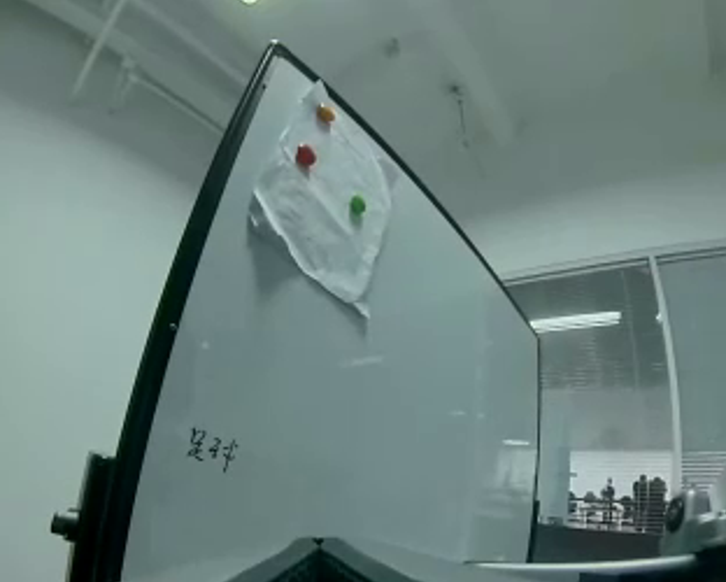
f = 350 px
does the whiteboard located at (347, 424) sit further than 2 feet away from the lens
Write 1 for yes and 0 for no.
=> 0
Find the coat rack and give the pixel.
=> There isn't a coat rack in this view.
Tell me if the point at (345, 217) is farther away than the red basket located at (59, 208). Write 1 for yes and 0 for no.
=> I can't find the red basket in this picture.
